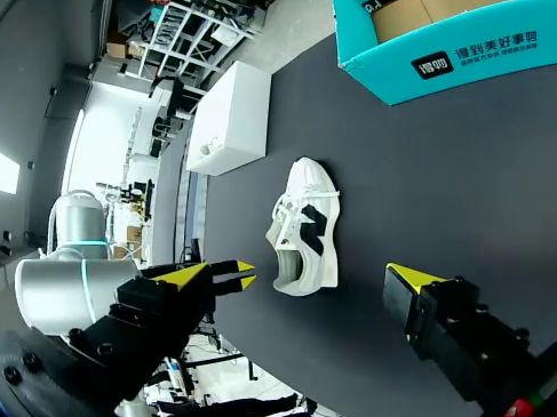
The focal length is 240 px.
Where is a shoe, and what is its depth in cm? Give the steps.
Pixel: (307, 213)
Endpoints: (271, 225), (333, 227)
Apparent size = √((333 − 271)² + (227 − 225)²) = 62 px
Real size ≈ 12.1 cm
Distance = focal length × real size ÷ apparent size = 240 × 12.1 ÷ 62 = 46.8 cm
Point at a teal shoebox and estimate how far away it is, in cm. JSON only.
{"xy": [451, 30], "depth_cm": 21.2}
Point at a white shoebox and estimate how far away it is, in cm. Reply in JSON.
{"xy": [230, 122], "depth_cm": 64.4}
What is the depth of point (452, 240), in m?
0.306
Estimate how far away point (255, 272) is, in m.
0.672
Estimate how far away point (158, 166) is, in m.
3.441
